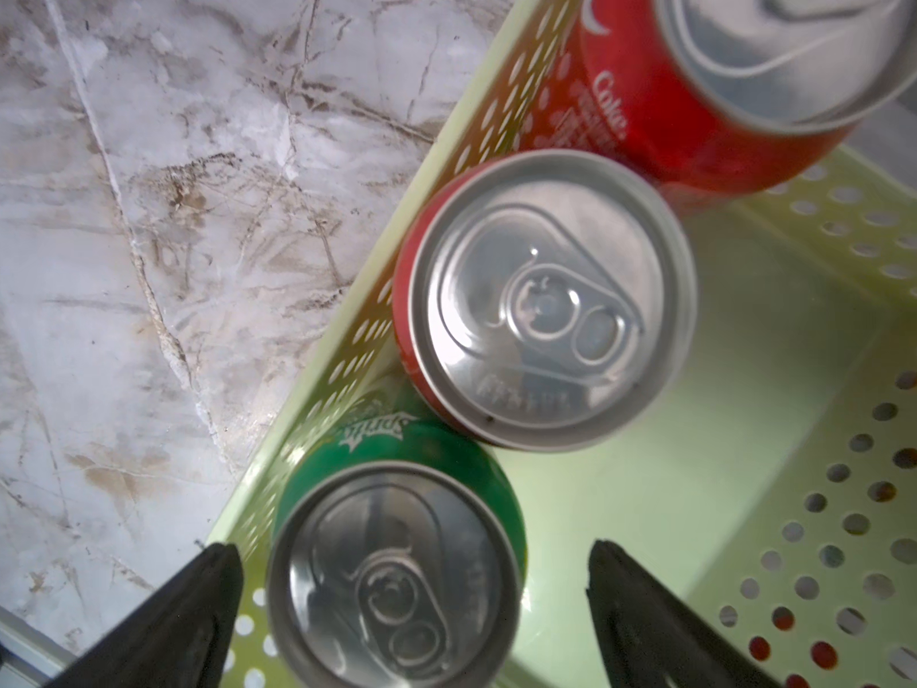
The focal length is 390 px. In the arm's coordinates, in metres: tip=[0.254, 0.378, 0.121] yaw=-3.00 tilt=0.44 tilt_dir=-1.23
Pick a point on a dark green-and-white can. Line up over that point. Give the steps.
Dark green-and-white can: pixel (397, 560)
Where the gripper would land: (417, 562)
Gap right in the image ≈ -0.003 m
Gap up in the image ≈ 0.007 m
Image right, in the arm's axes = (cos(yaw), sin(yaw)) = (cos(-3.00), sin(-3.00)) = (-0.990, -0.141)
Image up, in the arm's axes = (-sin(yaw), cos(yaw)) = (0.141, -0.990)
Move = gap right × image right + gap up × image up = -0.003 × (-0.990, -0.141) + 0.007 × (0.141, -0.990) = (0.004, -0.007) m
Goal = tip + move = (0.254, 0.378) + (0.004, -0.007) = (0.258, 0.371) m
Length of the move = √(0.004² + (-0.007)²) = 0.008 m
Lined up before moving (within 0.02 m)? 0.008 < 0.02, so yes
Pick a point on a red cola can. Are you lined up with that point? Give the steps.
Red cola can: pixel (546, 280)
Where the gripper would land: (417, 562)
Gap right in the image ≈ 0.027 m
Gap up in the image ≈ 0.063 m
Image right, in the arm's axes = (cos(yaw), sin(yaw)) = (cos(-3.00), sin(-3.00)) = (-0.990, -0.141)
Image up, in the arm's axes = (-sin(yaw), cos(yaw)) = (0.141, -0.990)
Move = gap right × image right + gap up × image up = 0.027 × (-0.990, -0.141) + 0.063 × (0.141, -0.990) = (-0.018, -0.066) m
Goal = tip + move = (0.254, 0.378) + (-0.018, -0.066) = (0.236, 0.312) m
Length of the move = √((-0.018)² + (-0.066)²) = 0.068 m
Lined up (within 0.02 m)? 0.068 ≥ 0.02, so no
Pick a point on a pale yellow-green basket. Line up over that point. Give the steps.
Pale yellow-green basket: pixel (783, 491)
Where the gripper would land: (417, 562)
Gap right in the image ≈ 0.162 m
Gap up in the image ≈ -0.015 m, ignoring height (the point only appears above the landing spot because of the viewpoint)
Image right, in the arm's axes = (cos(yaw), sin(yaw)) = (cos(-3.00), sin(-3.00)) = (-0.990, -0.141)
Image up, in the arm's axes = (-sin(yaw), cos(yaw)) = (0.141, -0.990)
Move = gap right × image right + gap up × image up = 0.162 × (-0.990, -0.141) + (-0.015) × (0.141, -0.990) = (-0.162, -0.008) m
Goal = tip + move = (0.254, 0.378) + (-0.162, -0.008) = (0.092, 0.370) m
Length of the move = √((-0.162)² + (-0.008)²) = 0.162 m
Lined up before moving (within 0.02 m)? 0.162 ≥ 0.02, so no
